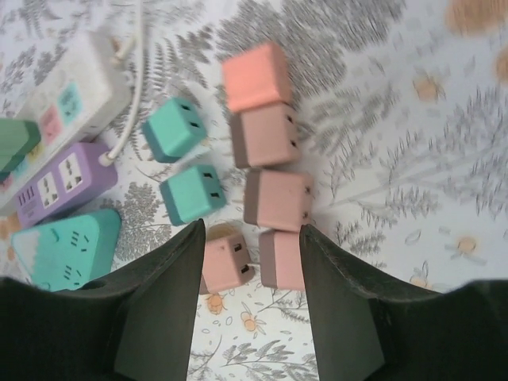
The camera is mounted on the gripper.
What's the forward offset of the long white power strip from the fingertips along the tool axis? Measure in centimeters. Roughly is fine. Answer in JSON. -> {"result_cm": 19}
How far ahead, along the approach direction, is the purple socket block from the gripper fingers? Measure in centimeters. Roughly is fine. Answer in JSON. -> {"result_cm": 13}
Give the horizontal offset in the image from the fingertips to the purple socket block. Measure in centimeters. Roughly is fine. Answer in JSON. Use signs: + is right. -> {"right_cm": -19}
